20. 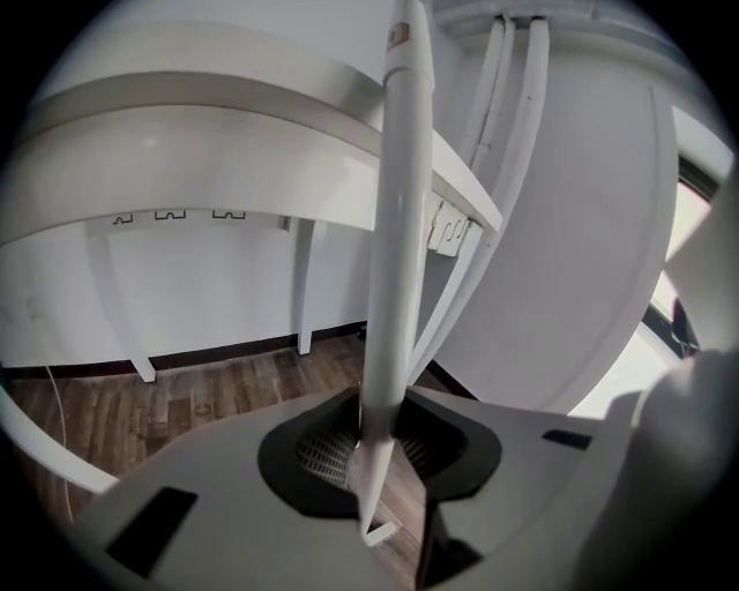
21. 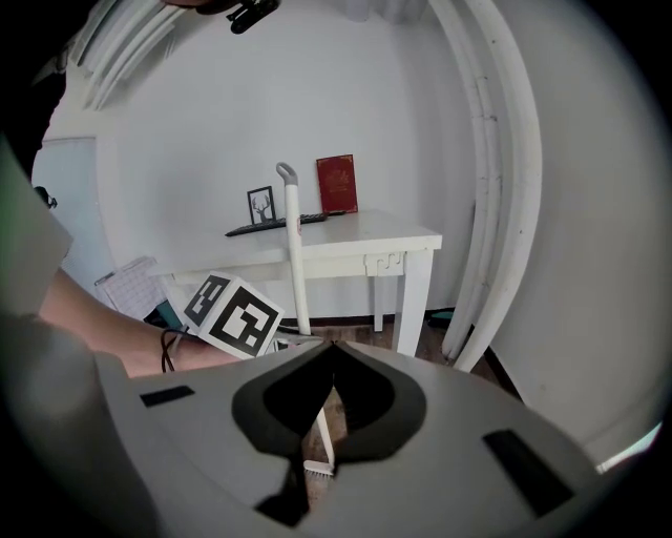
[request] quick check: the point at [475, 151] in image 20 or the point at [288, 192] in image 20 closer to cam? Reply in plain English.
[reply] The point at [288, 192] in image 20, by the look of it.
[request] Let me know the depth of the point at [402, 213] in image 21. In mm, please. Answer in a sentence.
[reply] It's about 764 millimeters away.
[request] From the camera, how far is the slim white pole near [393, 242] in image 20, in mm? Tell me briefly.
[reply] Roughly 58 millimeters from the viewpoint.
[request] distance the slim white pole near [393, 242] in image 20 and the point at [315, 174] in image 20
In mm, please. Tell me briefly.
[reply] Approximately 54 millimeters.
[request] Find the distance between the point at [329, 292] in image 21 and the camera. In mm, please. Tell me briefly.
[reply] Estimated at 974 millimeters.
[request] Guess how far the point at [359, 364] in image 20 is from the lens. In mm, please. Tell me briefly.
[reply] Around 881 millimeters.
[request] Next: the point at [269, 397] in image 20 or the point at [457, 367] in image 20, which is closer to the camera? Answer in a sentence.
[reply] The point at [269, 397] in image 20 is in front.
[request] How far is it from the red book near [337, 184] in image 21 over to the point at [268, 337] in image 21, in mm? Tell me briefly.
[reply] About 716 millimeters, straight-line.
